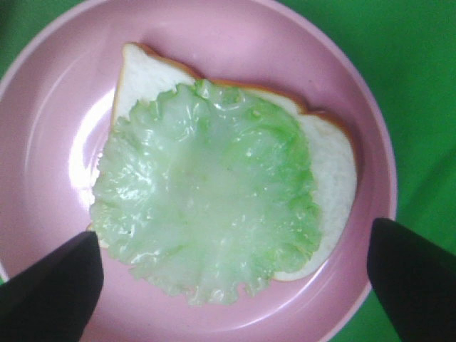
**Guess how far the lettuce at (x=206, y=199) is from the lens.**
It's roughly 179 millimeters from the lens.

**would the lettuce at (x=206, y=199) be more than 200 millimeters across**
No.

